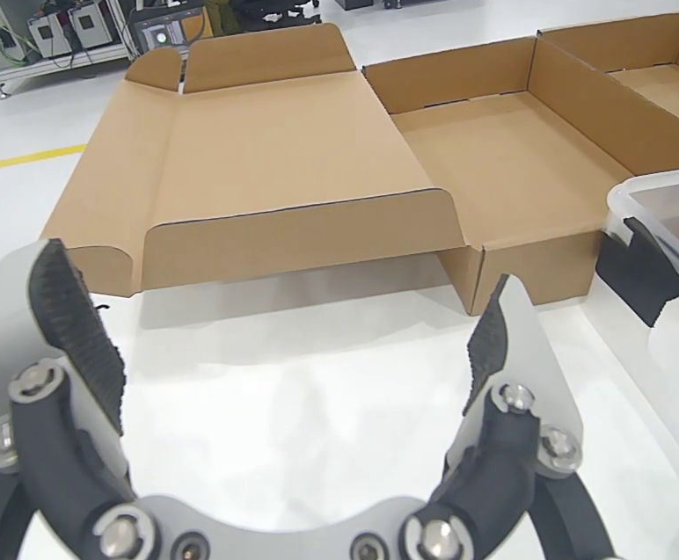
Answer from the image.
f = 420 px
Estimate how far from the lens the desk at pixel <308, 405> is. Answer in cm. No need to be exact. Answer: 28 cm
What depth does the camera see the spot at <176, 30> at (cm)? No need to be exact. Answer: 239 cm
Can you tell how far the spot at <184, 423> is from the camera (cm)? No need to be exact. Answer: 27 cm
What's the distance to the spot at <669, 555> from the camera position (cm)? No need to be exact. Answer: 22 cm
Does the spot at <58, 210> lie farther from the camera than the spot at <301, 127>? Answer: no
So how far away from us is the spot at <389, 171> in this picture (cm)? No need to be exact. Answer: 33 cm
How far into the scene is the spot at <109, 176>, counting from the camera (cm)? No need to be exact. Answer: 30 cm
